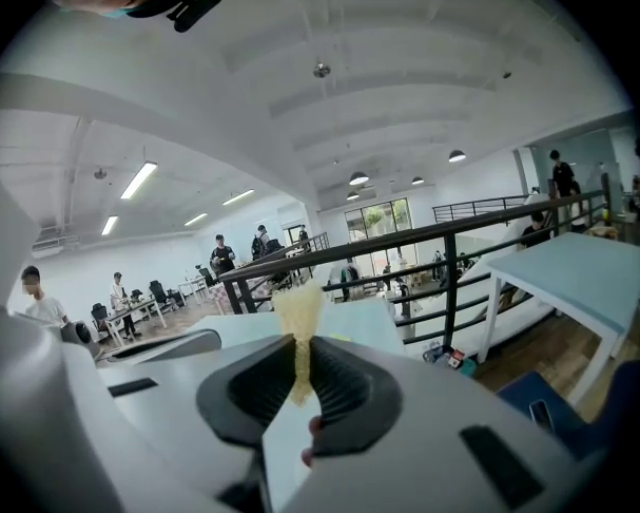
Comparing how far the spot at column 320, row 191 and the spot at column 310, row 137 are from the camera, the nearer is the spot at column 310, row 137.
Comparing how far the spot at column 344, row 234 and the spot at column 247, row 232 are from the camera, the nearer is the spot at column 247, row 232.
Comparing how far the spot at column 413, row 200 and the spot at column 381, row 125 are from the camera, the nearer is the spot at column 381, row 125.
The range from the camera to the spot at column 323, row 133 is 3.3 m.
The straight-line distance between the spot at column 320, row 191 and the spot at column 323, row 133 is 3.0 m.
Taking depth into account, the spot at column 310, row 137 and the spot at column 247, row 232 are 3.7 m apart.
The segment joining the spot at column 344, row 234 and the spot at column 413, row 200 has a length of 3.1 m.
